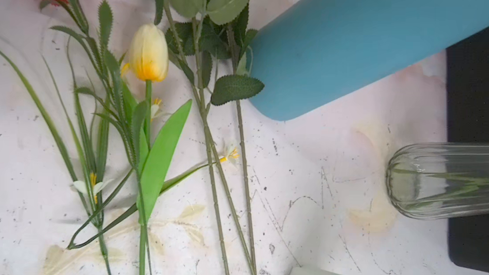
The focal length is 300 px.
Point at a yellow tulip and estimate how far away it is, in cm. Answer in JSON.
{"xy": [147, 51], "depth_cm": 24.6}
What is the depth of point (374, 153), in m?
0.430
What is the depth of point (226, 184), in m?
0.313
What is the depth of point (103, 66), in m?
0.237
